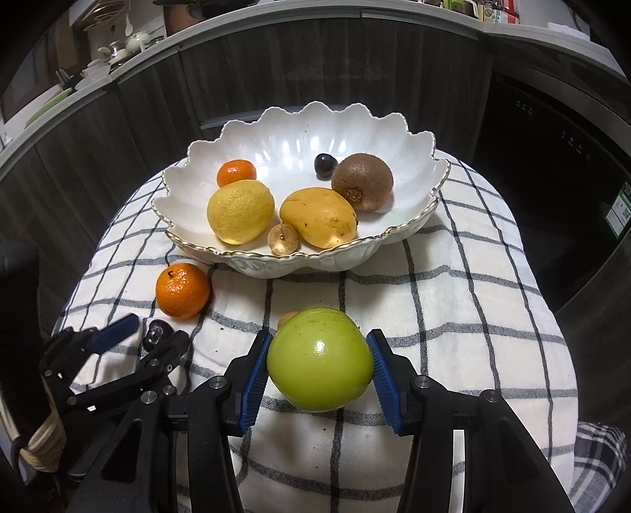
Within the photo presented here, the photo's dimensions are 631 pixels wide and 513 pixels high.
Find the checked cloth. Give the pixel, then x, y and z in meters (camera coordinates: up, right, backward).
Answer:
(454,300), at (-0.023, 0.110, -0.176)

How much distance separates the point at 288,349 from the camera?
9.3 cm

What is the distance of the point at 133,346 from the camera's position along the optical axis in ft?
0.548

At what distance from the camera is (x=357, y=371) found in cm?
8.8

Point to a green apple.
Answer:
[320,358]

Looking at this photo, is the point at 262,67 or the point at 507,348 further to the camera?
the point at 262,67

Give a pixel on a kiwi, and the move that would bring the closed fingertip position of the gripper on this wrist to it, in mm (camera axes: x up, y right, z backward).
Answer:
(362, 182), offset (113, 36, -66)

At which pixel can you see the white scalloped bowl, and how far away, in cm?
(428, 205), 14.1 cm

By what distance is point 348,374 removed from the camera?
86 mm

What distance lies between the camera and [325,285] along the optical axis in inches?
7.71

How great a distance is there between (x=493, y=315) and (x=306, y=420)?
0.167 m

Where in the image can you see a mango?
(318,217)

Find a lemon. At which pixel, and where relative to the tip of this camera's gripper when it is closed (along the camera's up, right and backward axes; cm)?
(241,211), offset (8.4, -6.3, -5.3)

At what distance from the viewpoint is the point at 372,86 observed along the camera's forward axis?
0.575 meters

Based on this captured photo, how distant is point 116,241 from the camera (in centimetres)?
25.8

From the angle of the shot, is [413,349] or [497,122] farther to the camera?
[497,122]

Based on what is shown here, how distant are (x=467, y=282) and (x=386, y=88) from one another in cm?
69.4

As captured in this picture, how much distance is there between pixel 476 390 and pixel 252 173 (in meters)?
0.295

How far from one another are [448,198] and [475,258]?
0.302 feet

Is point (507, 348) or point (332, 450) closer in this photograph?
point (332, 450)

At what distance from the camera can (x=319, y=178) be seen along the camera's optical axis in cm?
27.4

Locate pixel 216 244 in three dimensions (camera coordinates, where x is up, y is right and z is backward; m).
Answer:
(0.024, -0.091, -0.204)

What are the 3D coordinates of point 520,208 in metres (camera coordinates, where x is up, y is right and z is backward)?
(0.161, 0.510, -0.442)
